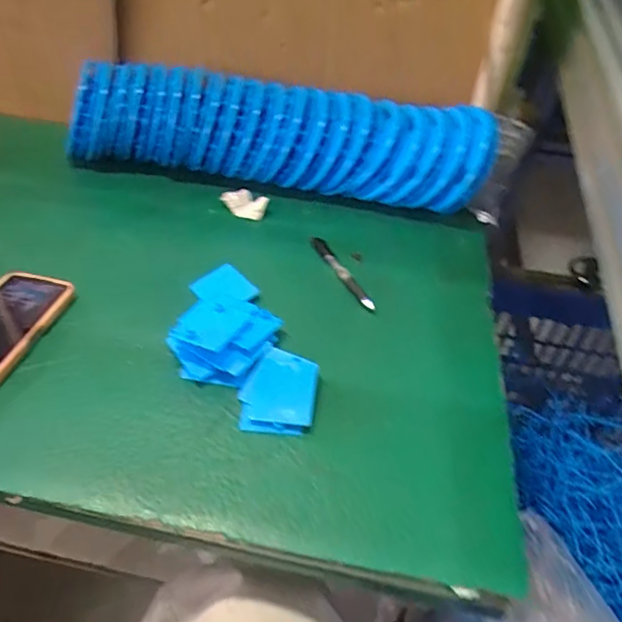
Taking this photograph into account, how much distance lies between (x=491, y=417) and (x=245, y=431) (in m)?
0.21

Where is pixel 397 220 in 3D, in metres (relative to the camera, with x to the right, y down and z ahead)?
(0.108, -0.113, 0.647)

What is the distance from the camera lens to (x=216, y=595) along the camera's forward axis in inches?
16.32

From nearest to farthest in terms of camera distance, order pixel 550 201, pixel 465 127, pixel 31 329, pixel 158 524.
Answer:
pixel 158 524 → pixel 31 329 → pixel 465 127 → pixel 550 201

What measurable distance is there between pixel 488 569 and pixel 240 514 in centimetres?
18.1

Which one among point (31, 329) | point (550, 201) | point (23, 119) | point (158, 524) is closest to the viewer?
point (158, 524)

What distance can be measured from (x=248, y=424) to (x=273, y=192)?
1.118 feet

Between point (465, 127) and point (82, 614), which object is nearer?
point (465, 127)

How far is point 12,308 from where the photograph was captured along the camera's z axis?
0.50 meters

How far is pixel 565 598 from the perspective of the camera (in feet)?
1.44

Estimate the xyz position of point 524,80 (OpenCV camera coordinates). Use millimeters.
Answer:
(307, -331, 743)

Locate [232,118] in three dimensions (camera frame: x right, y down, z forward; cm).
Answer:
(-9.3, -22.9, 61.5)

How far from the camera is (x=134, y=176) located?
2.142ft

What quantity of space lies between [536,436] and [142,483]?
856 millimetres

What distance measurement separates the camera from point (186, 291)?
24.67 inches

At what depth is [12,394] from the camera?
1.461 ft

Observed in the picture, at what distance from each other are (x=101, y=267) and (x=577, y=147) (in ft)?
1.82

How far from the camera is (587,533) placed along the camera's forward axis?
2.876 ft

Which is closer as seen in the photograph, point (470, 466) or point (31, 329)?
point (470, 466)

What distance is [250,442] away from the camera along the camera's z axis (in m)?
0.43

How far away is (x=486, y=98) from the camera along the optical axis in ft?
2.05

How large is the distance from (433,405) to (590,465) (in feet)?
2.25

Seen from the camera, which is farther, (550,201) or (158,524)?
(550,201)
